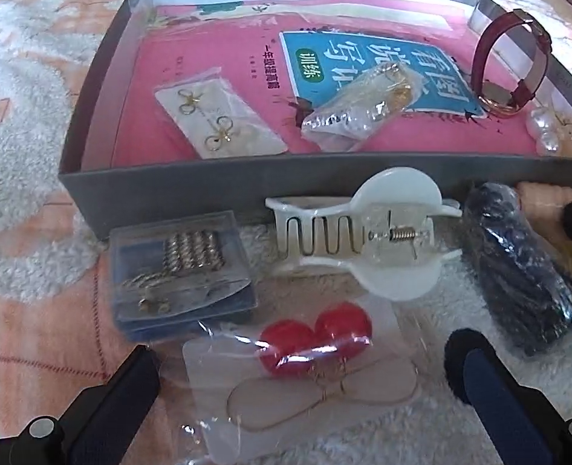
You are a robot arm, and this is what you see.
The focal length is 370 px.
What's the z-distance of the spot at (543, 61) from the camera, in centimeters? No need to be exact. 18 cm
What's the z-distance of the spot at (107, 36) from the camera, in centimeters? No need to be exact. 16 cm
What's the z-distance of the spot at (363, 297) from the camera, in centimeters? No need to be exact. 13 cm
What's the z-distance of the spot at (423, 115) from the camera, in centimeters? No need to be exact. 19 cm
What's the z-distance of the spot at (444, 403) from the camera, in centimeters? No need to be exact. 11 cm
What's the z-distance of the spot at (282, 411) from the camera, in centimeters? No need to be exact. 10 cm
